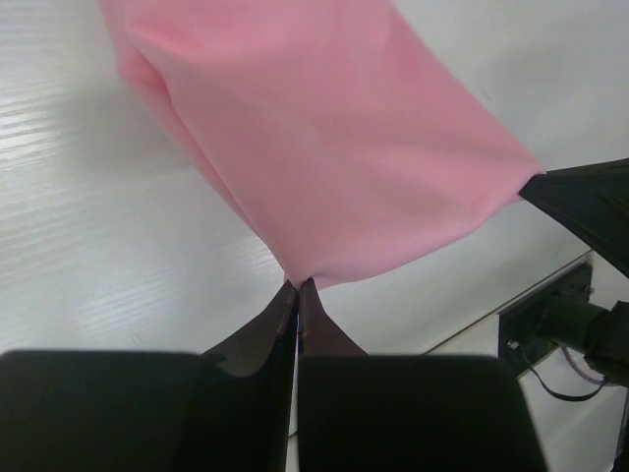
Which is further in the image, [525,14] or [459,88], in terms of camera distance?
[525,14]

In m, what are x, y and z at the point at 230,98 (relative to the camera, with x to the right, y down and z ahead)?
(-0.048, -0.080, 0.218)

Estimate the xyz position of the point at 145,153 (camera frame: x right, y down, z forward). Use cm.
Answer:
(-10.4, -5.3, 23.7)

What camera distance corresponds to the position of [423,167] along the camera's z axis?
0.742 ft

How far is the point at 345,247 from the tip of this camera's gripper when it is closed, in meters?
0.031

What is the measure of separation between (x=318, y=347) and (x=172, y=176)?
20.1cm

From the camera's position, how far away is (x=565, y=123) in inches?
17.91

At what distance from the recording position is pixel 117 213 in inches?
9.32

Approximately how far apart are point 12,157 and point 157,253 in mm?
93

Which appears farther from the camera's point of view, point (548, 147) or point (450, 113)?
point (548, 147)

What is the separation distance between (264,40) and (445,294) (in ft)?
1.005

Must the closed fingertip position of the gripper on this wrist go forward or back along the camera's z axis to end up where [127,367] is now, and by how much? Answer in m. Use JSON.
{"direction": "back", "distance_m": 0.116}

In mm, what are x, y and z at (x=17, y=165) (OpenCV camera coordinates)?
(-161, -40, 207)

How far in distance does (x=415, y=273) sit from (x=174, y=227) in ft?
0.767

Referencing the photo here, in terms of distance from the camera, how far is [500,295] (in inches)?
18.39

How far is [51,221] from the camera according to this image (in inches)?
8.67

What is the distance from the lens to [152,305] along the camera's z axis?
260 mm

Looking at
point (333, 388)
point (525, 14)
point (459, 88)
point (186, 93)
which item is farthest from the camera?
point (525, 14)

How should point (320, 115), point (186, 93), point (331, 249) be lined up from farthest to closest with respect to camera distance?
point (320, 115)
point (186, 93)
point (331, 249)

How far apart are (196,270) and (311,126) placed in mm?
127

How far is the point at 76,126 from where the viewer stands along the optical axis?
216 millimetres

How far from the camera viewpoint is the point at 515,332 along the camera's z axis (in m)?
0.487

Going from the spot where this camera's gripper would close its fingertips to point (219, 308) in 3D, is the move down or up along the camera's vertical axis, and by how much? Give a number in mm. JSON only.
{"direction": "down", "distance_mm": 34}

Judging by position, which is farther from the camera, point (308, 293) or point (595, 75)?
point (595, 75)

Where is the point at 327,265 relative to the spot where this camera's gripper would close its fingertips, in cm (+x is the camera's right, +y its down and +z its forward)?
(1.2, -0.6, 1.0)

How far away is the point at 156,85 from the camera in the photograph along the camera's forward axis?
217mm

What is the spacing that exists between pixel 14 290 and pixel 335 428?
10.10 inches
